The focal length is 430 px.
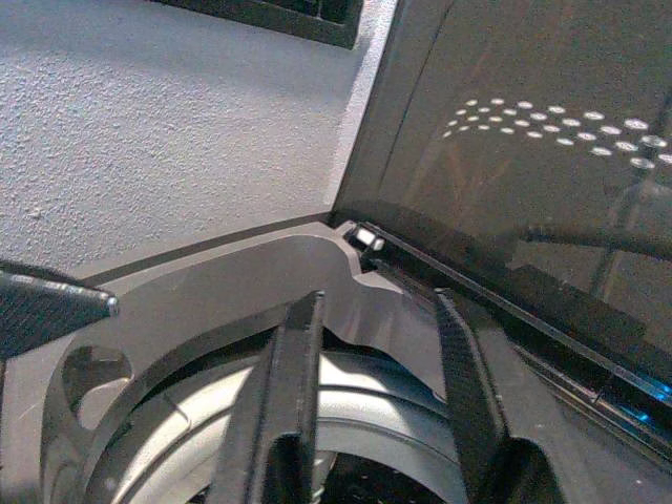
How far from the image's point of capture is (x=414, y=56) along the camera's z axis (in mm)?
337

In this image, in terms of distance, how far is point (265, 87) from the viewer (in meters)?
0.47

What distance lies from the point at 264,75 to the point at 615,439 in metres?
0.44

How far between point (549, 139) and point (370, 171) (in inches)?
5.72

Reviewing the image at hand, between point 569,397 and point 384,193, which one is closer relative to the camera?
point 569,397

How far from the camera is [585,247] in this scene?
0.910 ft

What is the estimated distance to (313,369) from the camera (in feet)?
0.27

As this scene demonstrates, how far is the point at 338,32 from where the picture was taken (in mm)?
495

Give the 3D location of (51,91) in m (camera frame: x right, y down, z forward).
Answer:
(-0.225, -0.122, 0.336)

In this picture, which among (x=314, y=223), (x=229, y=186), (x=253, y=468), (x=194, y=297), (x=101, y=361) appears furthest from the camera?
(x=229, y=186)

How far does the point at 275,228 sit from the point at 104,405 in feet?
0.54

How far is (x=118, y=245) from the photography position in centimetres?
43.5

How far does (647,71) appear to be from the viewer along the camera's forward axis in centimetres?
24.5

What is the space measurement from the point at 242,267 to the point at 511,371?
0.26 meters

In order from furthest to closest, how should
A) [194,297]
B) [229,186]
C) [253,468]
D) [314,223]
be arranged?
[229,186] → [314,223] → [194,297] → [253,468]

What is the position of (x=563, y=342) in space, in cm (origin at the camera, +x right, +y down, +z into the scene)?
(14.3, 6.1, 26.4)

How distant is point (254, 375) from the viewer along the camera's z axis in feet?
0.26

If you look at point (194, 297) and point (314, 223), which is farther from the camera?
point (314, 223)

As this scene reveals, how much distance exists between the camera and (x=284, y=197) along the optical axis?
0.57 metres

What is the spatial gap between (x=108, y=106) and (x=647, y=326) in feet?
1.44

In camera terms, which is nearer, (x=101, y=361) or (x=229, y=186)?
(x=101, y=361)

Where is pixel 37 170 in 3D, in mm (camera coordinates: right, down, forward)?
(-250, -63, 354)

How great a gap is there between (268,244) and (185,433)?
0.494 feet
